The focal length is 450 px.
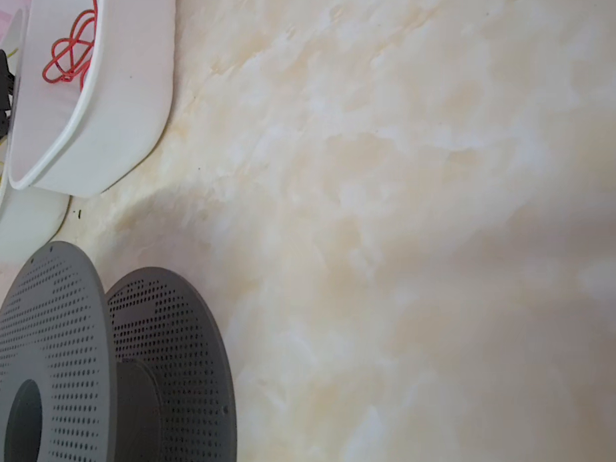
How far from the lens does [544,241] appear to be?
0.148 meters

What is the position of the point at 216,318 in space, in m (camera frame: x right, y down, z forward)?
(-0.049, 0.044, 0.229)

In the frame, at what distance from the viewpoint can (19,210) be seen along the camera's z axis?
0.344 metres

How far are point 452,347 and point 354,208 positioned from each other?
65 mm

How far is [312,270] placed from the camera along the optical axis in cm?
19.9

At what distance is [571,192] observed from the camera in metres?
0.148

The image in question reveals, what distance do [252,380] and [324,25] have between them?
164 millimetres

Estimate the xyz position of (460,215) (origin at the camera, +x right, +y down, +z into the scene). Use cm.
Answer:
(4.9, -0.4, 16.6)

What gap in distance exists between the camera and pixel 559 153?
0.153 m

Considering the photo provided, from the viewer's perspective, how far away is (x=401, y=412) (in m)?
0.159

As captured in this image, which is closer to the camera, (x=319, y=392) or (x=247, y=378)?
(x=319, y=392)

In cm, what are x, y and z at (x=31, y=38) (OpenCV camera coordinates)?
(-24.7, -16.1, 37.7)

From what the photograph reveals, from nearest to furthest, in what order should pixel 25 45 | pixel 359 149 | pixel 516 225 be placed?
pixel 516 225 < pixel 359 149 < pixel 25 45

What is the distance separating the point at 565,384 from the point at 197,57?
0.889ft

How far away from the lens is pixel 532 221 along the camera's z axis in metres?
0.152

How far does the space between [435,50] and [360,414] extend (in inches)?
5.20

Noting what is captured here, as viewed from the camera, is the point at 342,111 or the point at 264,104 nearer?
the point at 342,111

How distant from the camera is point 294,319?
197 millimetres

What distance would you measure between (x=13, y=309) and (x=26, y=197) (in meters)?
0.126

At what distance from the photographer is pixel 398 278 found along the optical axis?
173 mm

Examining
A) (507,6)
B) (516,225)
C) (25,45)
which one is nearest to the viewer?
(516,225)

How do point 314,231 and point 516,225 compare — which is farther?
point 314,231

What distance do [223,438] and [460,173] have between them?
0.475ft
